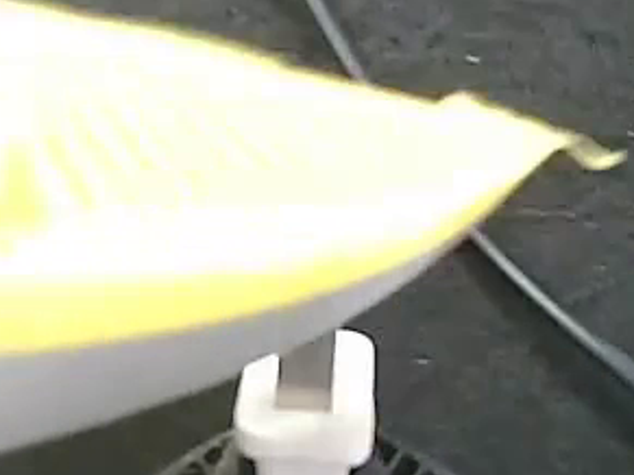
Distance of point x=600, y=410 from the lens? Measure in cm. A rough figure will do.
16 cm.
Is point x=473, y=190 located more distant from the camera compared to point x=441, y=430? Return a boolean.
False
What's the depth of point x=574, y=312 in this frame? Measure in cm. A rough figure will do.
17 cm.
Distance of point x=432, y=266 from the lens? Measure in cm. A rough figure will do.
17 cm.
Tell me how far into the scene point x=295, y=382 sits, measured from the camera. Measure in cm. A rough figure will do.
11 cm.
